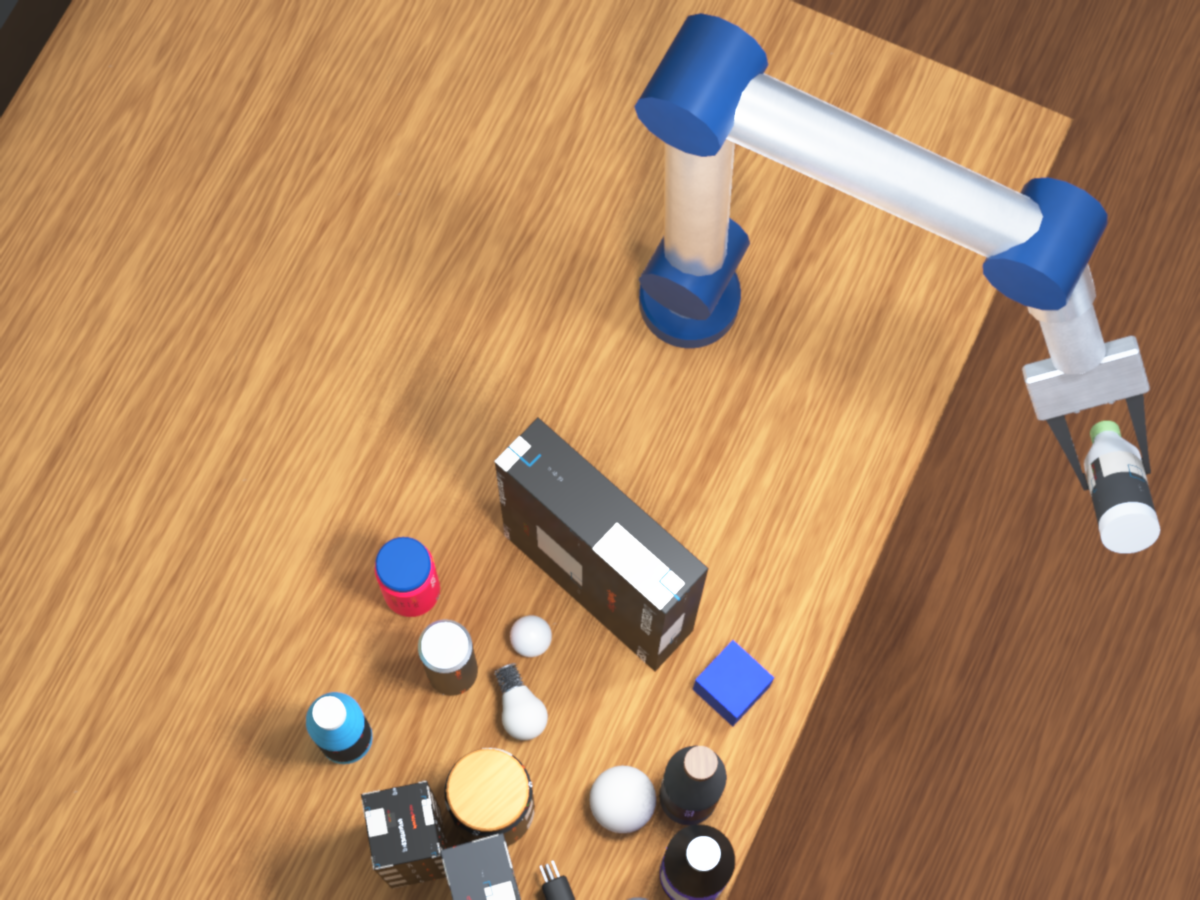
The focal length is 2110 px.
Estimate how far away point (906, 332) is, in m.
2.30
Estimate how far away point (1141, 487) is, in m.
2.10
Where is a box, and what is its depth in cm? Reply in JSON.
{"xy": [598, 544], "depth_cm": 193.8}
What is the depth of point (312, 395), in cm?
227.2
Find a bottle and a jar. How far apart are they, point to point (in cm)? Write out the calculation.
Bottle: at (692, 785), depth ≈ 197.1 cm
Jar: at (490, 796), depth ≈ 201.0 cm
Difference across the image ≈ 19.2 cm
Depth difference = 201.0 − 197.1 = 3.9 cm
Total distance = √(difference across the image² + depth difference²) = √(19.2² + 3.9²) = 19.6 cm
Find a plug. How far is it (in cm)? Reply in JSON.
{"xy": [556, 886], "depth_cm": 208.6}
